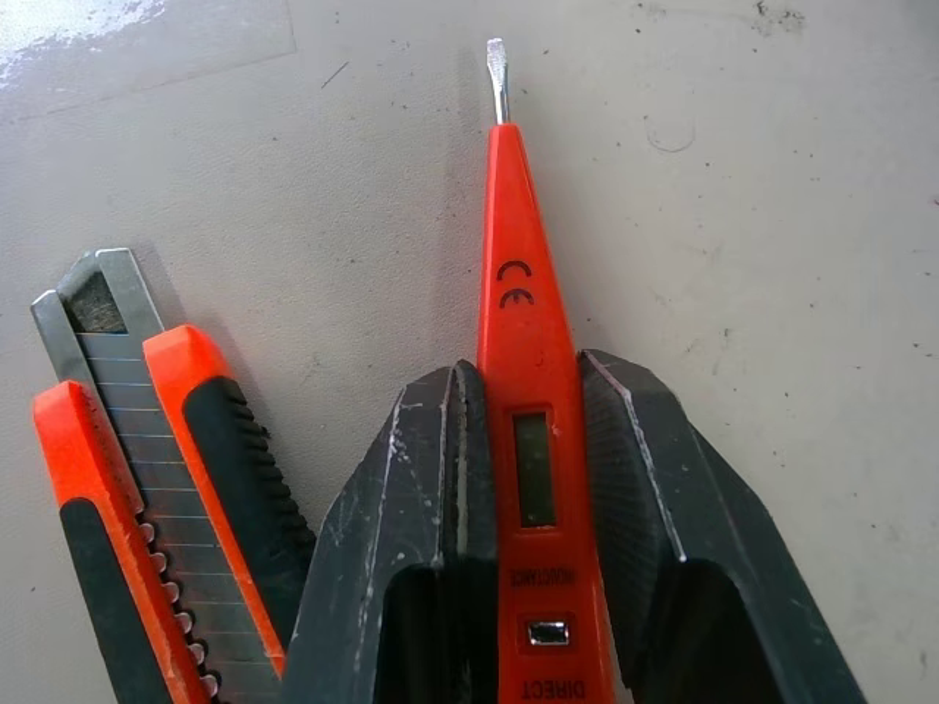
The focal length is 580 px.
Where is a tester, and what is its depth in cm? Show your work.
Pixel: (514, 338)
Edges: (482, 376), (579, 370)
Apparent size = sqrt((579 - 482)^2 + (376 - 370)^2) = 97 px
Physical size ≈ 1.5 cm
Distance from the camera = focal length * physical size / apparent size = 580 * 1.5 / 97 = 9.0 cm
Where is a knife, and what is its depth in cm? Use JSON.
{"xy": [147, 499], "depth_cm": 9.1}
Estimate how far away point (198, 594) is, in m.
0.09
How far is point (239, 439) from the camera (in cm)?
9.0
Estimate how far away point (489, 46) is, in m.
0.11
